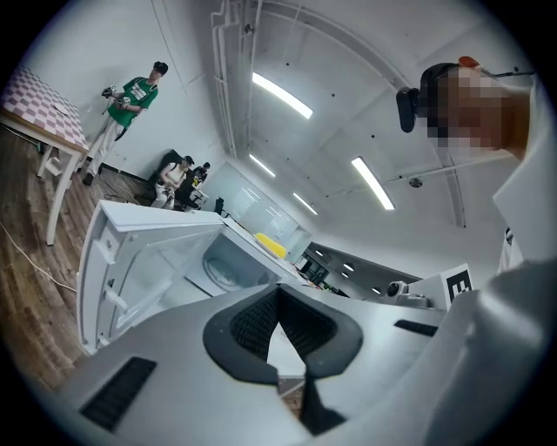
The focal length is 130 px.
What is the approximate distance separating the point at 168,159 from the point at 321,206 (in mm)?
5818

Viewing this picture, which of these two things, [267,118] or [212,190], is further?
[212,190]

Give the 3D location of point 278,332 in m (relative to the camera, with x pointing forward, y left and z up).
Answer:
(0.472, -0.001, -0.487)

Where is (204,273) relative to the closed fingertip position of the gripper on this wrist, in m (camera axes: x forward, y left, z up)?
(0.332, 0.284, -0.149)

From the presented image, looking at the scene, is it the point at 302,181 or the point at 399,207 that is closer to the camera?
the point at 399,207

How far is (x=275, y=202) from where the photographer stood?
556.0cm

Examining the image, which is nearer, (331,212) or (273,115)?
(273,115)

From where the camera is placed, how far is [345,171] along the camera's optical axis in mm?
3284

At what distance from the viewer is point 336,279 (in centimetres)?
587.4

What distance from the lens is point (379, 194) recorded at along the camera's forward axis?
196.2 cm

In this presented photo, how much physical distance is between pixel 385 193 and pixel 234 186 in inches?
201.56

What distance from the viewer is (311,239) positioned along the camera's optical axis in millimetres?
5890

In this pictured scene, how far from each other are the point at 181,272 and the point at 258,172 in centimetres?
565.0

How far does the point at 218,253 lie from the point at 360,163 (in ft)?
7.382

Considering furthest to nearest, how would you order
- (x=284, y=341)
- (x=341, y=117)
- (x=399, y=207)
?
(x=399, y=207) > (x=341, y=117) > (x=284, y=341)

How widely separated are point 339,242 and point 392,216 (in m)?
1.926

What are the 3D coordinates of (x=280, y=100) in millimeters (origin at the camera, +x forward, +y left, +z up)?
(2565, -72, 2950)

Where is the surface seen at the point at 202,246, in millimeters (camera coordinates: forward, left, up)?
(351, 220, -77)

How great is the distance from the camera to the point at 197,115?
2.489 metres

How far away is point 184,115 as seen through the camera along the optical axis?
2.136 meters

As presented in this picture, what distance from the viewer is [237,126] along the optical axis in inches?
158.27

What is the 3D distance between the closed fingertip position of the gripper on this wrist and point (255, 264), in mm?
574

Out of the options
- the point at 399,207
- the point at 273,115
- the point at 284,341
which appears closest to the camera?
the point at 284,341

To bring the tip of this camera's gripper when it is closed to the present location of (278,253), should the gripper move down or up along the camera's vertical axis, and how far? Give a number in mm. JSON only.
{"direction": "down", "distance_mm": 82}

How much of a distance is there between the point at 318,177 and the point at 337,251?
8.809 ft

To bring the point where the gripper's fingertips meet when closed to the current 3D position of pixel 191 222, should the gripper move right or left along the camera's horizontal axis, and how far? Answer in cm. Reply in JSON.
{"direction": "left", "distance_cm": 14.2}

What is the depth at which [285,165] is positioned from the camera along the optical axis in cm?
509.5
